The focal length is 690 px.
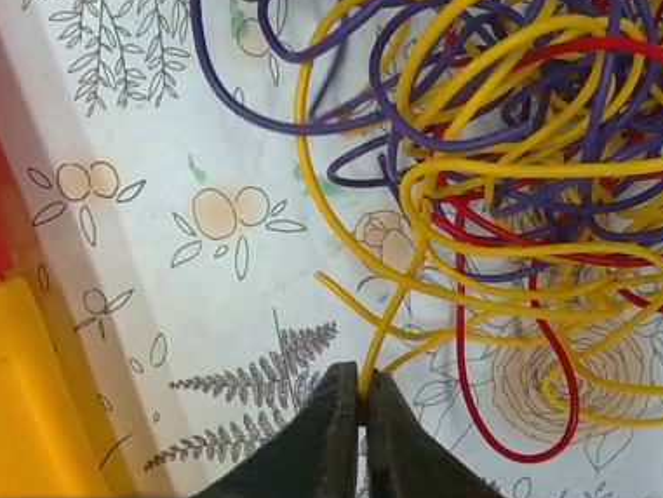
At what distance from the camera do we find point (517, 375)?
0.564 feet

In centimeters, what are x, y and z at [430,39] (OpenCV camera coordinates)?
(1.8, -3.7, 12.2)

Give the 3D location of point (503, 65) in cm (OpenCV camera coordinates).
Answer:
(3.0, -3.2, 12.0)

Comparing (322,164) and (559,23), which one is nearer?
(559,23)

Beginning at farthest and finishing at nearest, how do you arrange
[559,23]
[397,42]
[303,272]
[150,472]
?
[150,472], [303,272], [397,42], [559,23]

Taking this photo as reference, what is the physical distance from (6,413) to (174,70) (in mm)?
87

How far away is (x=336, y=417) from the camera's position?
4.23 inches

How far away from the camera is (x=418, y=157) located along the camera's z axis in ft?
0.480

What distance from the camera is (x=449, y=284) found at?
0.169 m

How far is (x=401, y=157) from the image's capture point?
0.523ft

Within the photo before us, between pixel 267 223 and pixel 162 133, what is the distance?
1.30 inches

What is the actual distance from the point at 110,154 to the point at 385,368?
87 millimetres

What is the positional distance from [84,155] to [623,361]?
0.145m

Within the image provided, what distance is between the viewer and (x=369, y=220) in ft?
0.552

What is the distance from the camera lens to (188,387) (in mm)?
186

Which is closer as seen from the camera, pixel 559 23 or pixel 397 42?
pixel 559 23

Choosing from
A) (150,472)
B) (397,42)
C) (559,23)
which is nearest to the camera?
(559,23)

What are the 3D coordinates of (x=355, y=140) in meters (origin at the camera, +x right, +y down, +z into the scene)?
(0.006, -0.025, 0.164)

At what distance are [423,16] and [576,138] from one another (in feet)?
0.151

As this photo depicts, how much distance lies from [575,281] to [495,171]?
5.0 cm

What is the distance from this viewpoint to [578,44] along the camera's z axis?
0.386 feet

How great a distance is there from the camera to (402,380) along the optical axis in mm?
177

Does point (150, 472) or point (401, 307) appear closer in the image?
point (401, 307)
